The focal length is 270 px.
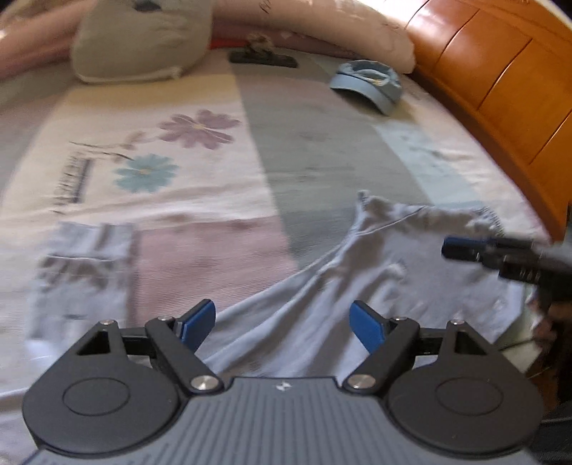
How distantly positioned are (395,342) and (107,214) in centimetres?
26.6

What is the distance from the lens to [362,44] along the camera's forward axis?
0.64m

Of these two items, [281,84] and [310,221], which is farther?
[281,84]

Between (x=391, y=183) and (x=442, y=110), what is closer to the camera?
(x=391, y=183)

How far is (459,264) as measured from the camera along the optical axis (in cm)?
29.2

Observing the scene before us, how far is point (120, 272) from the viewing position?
19.7cm

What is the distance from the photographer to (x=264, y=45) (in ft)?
1.63

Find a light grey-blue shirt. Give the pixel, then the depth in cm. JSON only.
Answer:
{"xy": [322, 285], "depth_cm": 22.7}

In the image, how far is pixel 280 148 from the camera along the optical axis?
1.103 feet

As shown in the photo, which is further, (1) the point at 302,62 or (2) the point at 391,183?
(1) the point at 302,62

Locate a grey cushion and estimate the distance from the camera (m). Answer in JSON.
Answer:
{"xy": [143, 39], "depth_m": 0.343}

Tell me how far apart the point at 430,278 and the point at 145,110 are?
1.490ft

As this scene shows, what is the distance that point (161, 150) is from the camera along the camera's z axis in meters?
0.29

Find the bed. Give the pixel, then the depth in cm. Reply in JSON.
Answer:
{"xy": [201, 186], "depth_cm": 27.2}

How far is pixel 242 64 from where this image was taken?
496 millimetres

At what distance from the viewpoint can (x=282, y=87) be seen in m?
0.45

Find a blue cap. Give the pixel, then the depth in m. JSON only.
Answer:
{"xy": [372, 83], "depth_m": 0.498}

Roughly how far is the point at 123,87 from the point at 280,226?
0.41 m

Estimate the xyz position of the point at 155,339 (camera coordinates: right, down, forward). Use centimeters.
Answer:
(-4.3, 3.3, 7.8)

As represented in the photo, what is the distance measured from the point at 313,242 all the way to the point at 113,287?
7.49 inches

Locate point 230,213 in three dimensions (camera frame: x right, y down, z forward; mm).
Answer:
(-52, -28, 260)
